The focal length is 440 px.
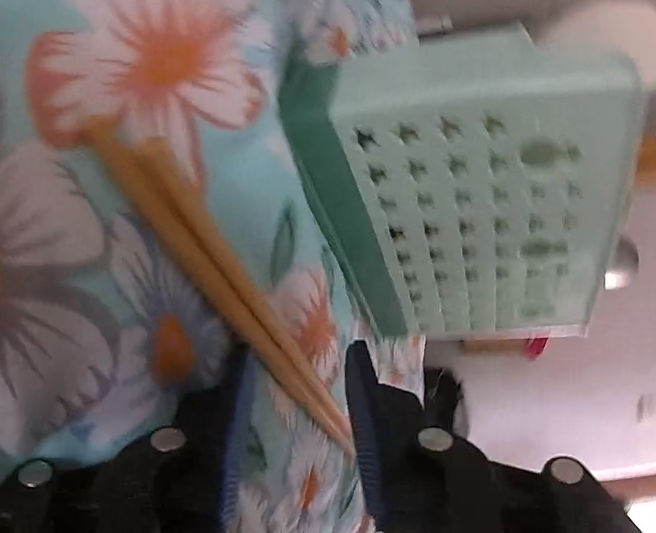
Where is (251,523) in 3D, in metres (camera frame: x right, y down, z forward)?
(-0.021, 0.076, 0.113)

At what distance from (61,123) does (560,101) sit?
0.475ft

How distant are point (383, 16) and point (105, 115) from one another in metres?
0.291

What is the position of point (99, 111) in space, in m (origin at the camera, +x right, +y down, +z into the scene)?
(-0.040, -0.028, 0.067)

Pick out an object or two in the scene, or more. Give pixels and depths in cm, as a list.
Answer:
- chopsticks [197,243]: 9.1 cm

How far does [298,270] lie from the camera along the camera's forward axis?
0.135 m

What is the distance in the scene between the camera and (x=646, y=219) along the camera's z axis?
1835 mm

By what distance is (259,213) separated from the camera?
0.114 m

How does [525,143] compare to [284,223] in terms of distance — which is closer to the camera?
[284,223]

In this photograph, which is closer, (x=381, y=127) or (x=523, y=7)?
(x=381, y=127)

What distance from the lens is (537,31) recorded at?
0.477ft

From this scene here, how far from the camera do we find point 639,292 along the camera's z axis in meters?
1.692

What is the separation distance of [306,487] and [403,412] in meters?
0.082

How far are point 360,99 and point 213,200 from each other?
78 mm

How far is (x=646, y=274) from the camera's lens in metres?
1.712

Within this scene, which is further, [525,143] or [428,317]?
[428,317]

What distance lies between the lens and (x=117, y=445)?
0.070 m

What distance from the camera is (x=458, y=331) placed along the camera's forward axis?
0.869 feet
